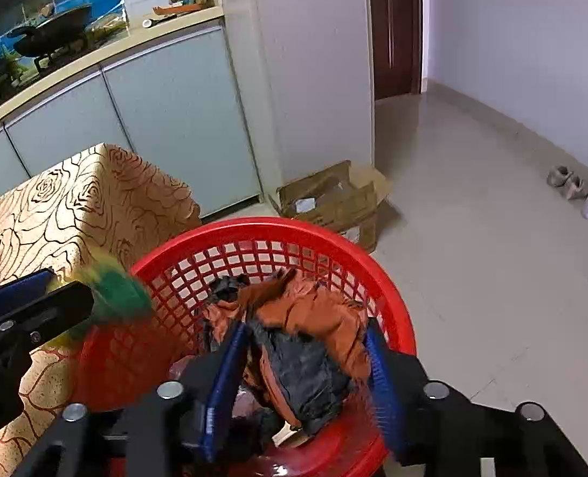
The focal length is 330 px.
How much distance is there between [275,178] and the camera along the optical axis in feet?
3.44

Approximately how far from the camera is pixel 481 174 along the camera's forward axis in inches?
51.46

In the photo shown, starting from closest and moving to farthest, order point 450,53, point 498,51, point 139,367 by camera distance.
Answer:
point 139,367
point 498,51
point 450,53

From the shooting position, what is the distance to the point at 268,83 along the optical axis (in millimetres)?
755

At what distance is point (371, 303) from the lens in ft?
0.68

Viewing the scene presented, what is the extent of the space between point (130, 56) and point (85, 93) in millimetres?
171

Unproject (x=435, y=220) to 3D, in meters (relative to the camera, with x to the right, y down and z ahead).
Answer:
(0.524, -0.069, 1.151)

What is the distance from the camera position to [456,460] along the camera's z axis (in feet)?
0.16

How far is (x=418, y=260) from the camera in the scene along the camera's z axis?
3.405 ft

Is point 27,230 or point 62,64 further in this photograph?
point 62,64

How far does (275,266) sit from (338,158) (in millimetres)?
803

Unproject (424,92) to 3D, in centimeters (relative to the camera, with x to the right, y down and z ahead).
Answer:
(88.8, -101.4, 200.2)

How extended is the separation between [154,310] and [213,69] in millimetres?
894

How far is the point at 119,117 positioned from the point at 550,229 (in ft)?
5.21

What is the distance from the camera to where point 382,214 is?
1.20m

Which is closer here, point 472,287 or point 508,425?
point 508,425

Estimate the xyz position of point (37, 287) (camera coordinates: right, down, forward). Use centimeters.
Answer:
(-13.9, 2.5, 13.8)

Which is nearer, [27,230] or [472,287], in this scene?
[27,230]

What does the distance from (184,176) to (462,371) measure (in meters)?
1.07

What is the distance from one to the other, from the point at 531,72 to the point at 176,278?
1.86 m

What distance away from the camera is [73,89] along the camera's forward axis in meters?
0.73

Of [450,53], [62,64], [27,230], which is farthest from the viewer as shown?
[450,53]

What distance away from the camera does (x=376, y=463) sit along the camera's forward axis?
12.0 cm
